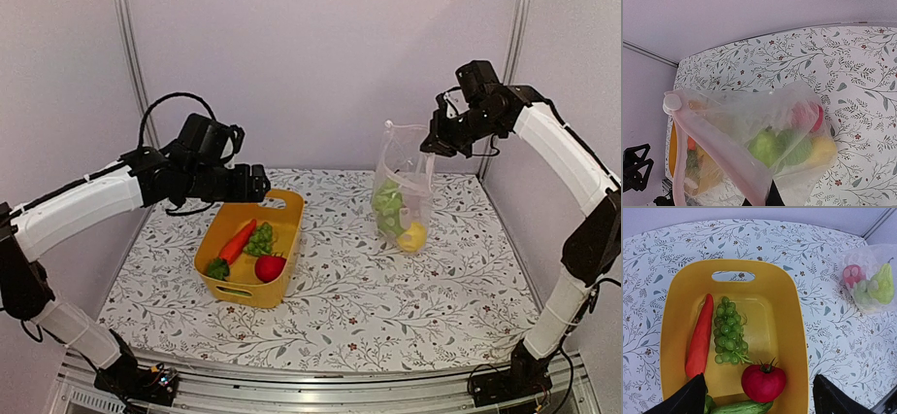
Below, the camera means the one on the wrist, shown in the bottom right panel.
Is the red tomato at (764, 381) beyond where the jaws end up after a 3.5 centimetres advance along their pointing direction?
Yes.
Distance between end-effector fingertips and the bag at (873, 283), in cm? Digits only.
37.0
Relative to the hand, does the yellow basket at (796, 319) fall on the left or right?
right
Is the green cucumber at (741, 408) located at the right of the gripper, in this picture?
No.
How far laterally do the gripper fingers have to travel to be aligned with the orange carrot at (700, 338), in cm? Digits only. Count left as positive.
11.0
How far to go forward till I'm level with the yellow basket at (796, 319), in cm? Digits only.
13.9
